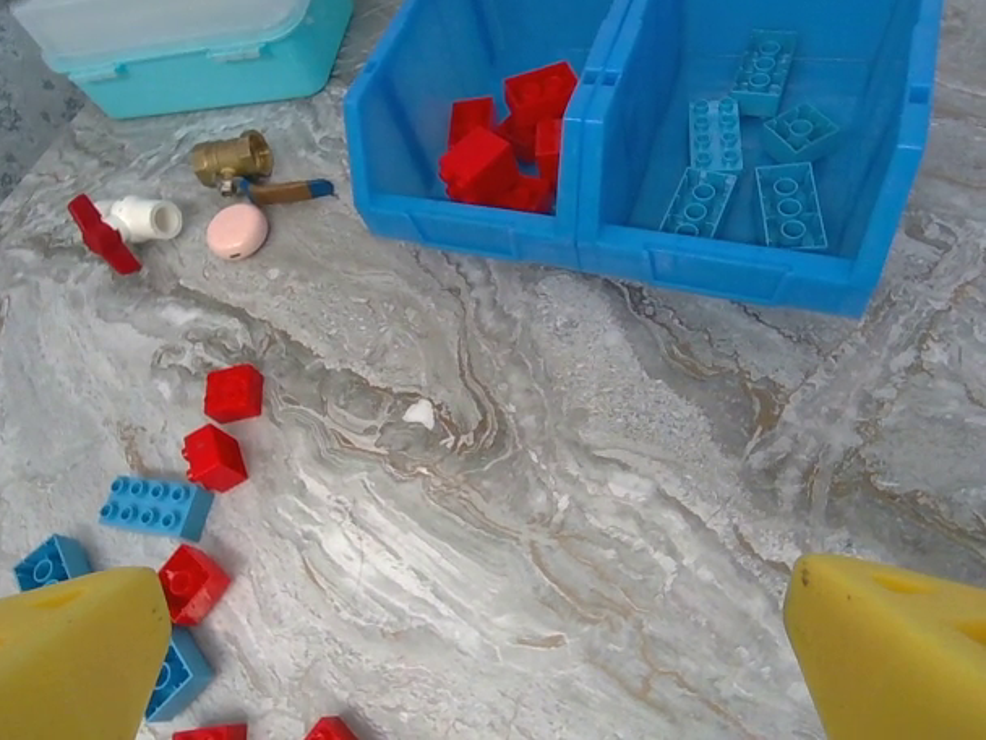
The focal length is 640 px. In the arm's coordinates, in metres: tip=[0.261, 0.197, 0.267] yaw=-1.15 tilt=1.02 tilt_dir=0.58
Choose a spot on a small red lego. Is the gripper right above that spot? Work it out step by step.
Small red lego: pixel (195, 581)
Where the gripper would land: (610, 693)
Offset right in the image ≈ -0.221 m
Offset up in the image ≈ 0.062 m
Image right, in the arm's axes = (cos(yaw), sin(yaw)) = (cos(-1.15), sin(-1.15)) = (0.408, -0.913)
Image up, in the arm's axes = (-sin(yaw), cos(yaw)) = (0.913, 0.408)
Move = offset right * image right + offset up * image up = -0.221 * (0.408, -0.913) + 0.062 * (0.913, 0.408) = (-0.034, 0.227) m
Goal = tip + move = (0.261, 0.197) + (-0.034, 0.227) = (0.227, 0.424) m
Distance to move = sqrt((-0.034)^2 + 0.227^2) = 0.230 m
Lined up (within 0.02 m)? 0.230 >= 0.02, so no
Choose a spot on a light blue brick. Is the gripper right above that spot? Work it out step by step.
Light blue brick: pixel (169, 508)
Where the gripper would land: (610, 693)
Offset right in the image ≈ -0.251 m
Offset up in the image ≈ 0.107 m
Image right, in the arm's axes = (cos(yaw), sin(yaw)) = (cos(-1.15), sin(-1.15)) = (0.408, -0.913)
Image up, in the arm's axes = (-sin(yaw), cos(yaw)) = (0.913, 0.408)
Move = offset right * image right + offset up * image up = -0.251 * (0.408, -0.913) + 0.107 * (0.913, 0.408) = (-0.005, 0.273) m
Goal = tip + move = (0.261, 0.197) + (-0.005, 0.273) = (0.256, 0.470) m
Distance to move = sqrt((-0.005)^2 + 0.273^2) = 0.273 m
Lined up (within 0.02 m)? 0.273 >= 0.02, so no
